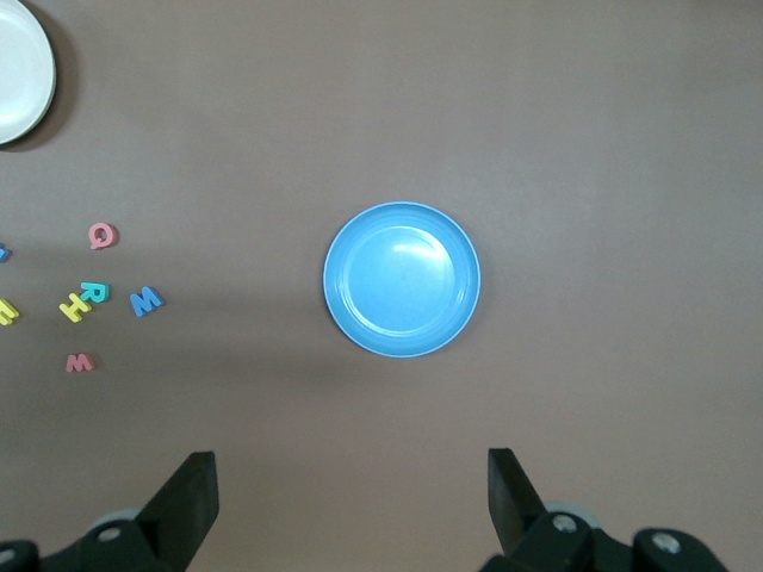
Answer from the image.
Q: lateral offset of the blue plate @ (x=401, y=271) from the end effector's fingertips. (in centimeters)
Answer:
right: 3.7 cm
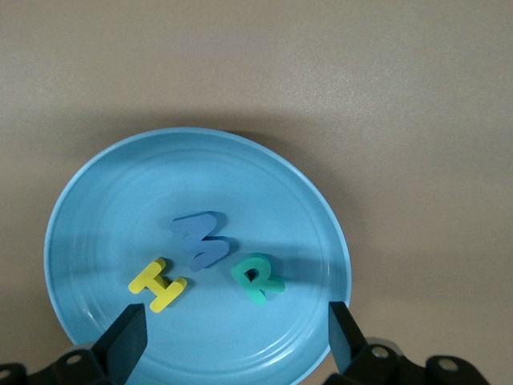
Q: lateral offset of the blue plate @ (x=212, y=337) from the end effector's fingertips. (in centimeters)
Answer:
left: 2.2 cm
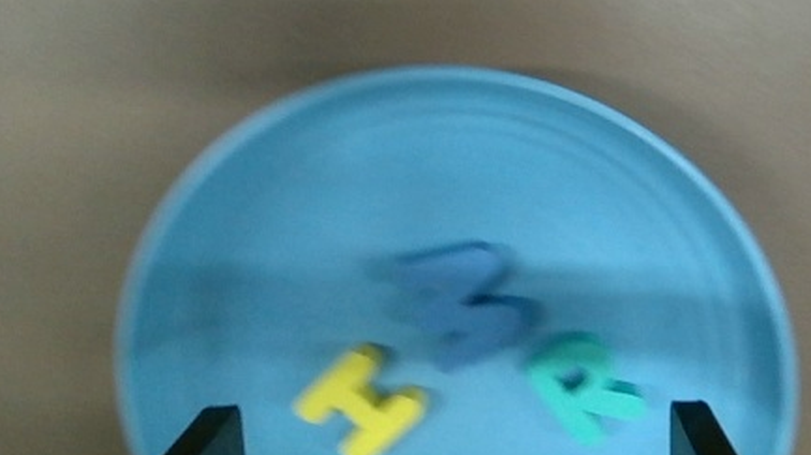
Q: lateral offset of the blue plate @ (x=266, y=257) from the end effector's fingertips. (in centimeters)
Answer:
left: 6.3 cm
